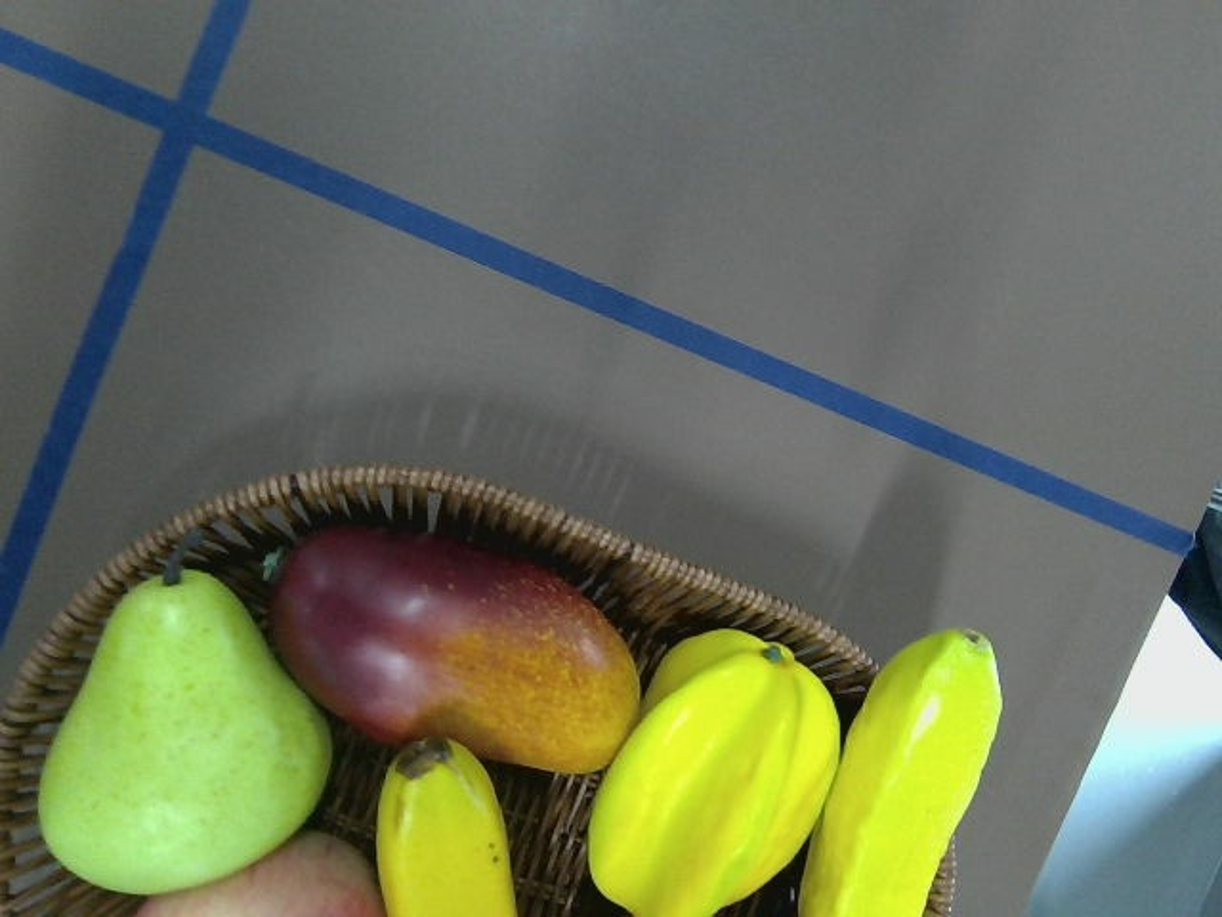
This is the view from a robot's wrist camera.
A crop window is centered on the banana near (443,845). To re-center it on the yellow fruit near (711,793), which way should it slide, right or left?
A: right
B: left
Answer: A
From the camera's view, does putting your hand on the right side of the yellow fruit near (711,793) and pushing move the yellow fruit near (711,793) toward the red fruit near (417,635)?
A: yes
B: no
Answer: A
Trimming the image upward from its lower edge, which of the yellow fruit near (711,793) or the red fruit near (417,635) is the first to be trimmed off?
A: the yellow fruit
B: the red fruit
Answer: A
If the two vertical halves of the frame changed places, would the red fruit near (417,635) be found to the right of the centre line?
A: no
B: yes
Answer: B
